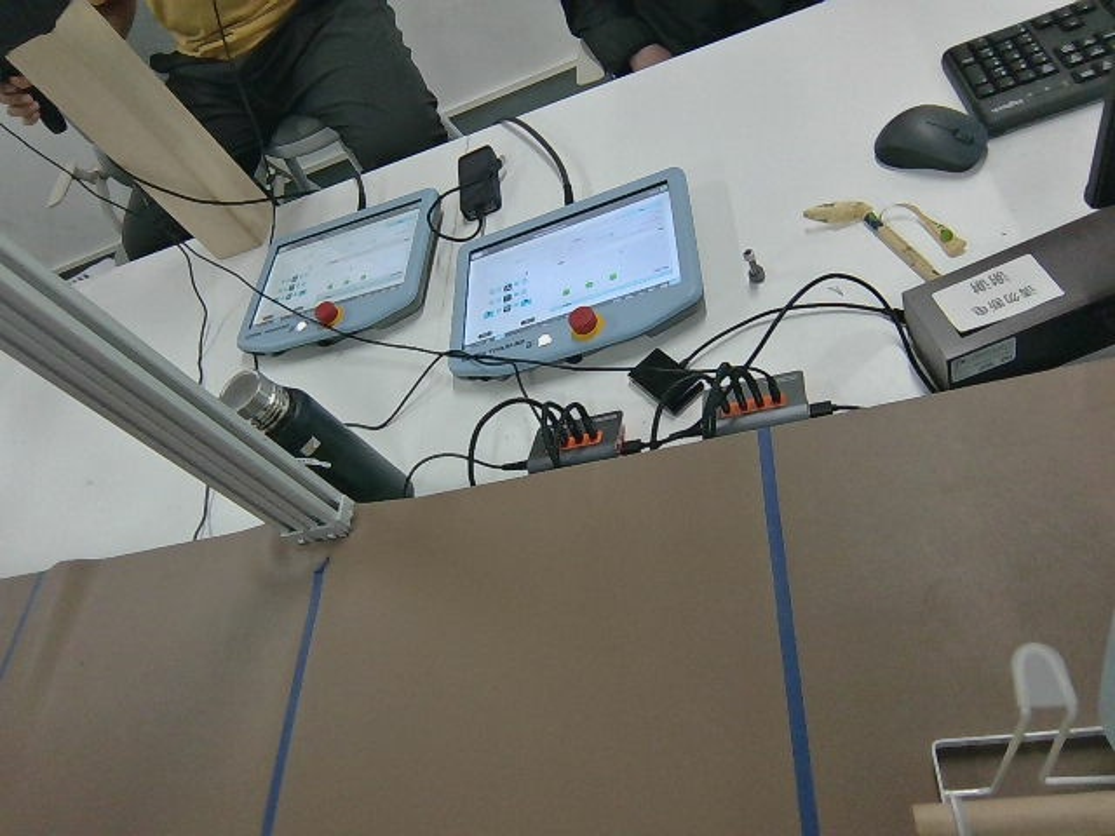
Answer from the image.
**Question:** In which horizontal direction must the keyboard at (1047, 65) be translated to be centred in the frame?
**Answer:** left

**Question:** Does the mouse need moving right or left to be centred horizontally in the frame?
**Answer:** left

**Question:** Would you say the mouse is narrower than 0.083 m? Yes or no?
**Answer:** yes

